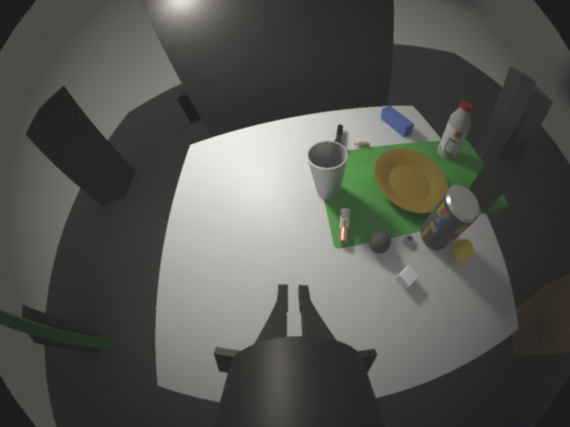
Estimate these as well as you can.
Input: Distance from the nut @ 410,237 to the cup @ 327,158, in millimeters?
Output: Just about 219 mm.
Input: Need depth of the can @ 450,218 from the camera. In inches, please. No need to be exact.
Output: About 9 in.
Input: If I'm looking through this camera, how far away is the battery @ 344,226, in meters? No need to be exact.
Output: The depth is 0.35 m.
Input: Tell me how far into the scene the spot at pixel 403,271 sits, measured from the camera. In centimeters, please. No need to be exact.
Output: The camera is 28 cm from the spot at pixel 403,271.
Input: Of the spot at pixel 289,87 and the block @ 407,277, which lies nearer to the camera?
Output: The block @ 407,277 is the nearer one.
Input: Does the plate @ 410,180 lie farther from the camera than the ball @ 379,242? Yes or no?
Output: yes
